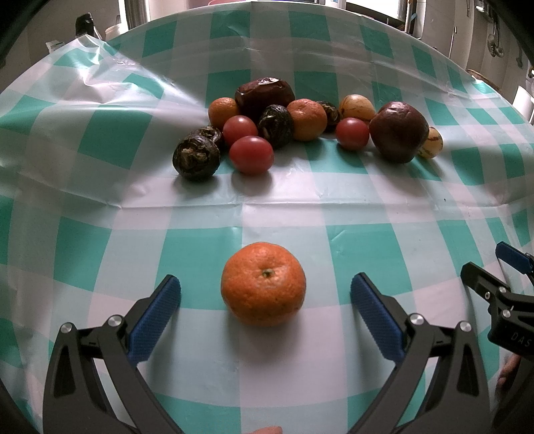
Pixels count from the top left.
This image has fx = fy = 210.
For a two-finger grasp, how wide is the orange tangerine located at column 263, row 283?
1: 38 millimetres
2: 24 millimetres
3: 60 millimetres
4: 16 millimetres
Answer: 1
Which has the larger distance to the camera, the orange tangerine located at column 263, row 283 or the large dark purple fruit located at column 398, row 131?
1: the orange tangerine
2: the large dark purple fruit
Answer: 2
